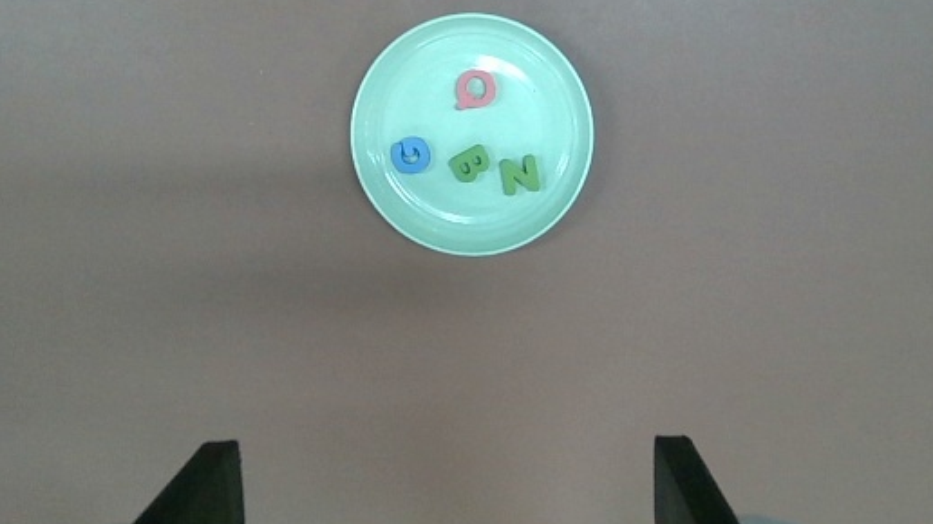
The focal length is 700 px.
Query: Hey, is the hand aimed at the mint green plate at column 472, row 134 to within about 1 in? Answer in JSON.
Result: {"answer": false}
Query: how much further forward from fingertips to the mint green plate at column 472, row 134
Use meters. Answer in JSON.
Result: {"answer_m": 0.437}
